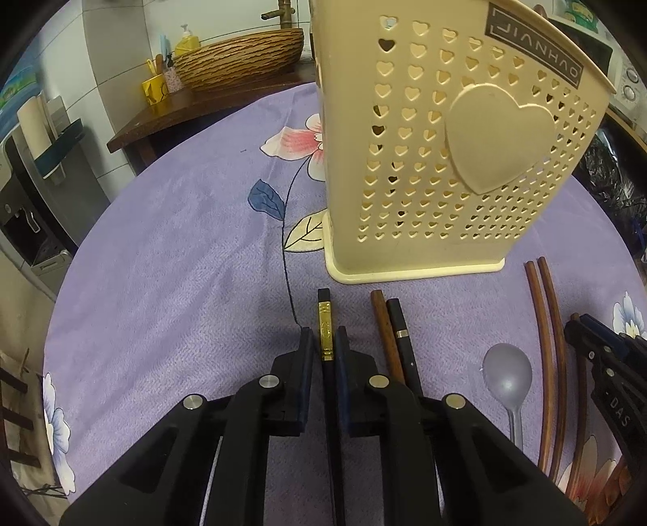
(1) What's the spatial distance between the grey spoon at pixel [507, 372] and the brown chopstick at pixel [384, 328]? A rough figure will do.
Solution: From the grey spoon at pixel [507, 372] to the brown chopstick at pixel [384, 328] it is 85 millimetres.
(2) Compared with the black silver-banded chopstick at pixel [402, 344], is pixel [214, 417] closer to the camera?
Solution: yes
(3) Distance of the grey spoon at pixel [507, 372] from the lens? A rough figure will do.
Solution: Along the camera's viewing axis, the grey spoon at pixel [507, 372] is 110 millimetres out.
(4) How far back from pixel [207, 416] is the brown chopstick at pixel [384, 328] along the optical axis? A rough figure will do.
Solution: The distance from the camera to the brown chopstick at pixel [384, 328] exceeds that to pixel [207, 416] by 66 millimetres.
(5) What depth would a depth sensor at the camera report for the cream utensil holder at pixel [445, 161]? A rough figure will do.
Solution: Along the camera's viewing axis, the cream utensil holder at pixel [445, 161] is 77 millimetres out.
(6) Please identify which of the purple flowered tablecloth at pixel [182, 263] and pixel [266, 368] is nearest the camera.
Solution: Of pixel [266, 368] and the purple flowered tablecloth at pixel [182, 263], the one nearer the lens is pixel [266, 368].
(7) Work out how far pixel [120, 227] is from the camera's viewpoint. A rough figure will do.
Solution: Pixel [120, 227] is at a depth of 185 millimetres.
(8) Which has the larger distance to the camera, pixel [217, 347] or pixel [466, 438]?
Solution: Of pixel [217, 347] and pixel [466, 438], the one sitting further away is pixel [217, 347].
